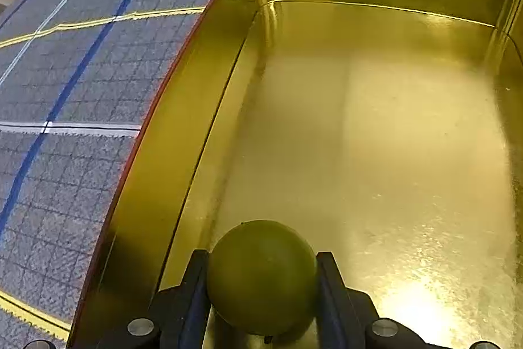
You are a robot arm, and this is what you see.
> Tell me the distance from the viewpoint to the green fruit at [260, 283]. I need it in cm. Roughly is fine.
Roughly 10 cm
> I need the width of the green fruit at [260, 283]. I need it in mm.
Roughly 33 mm
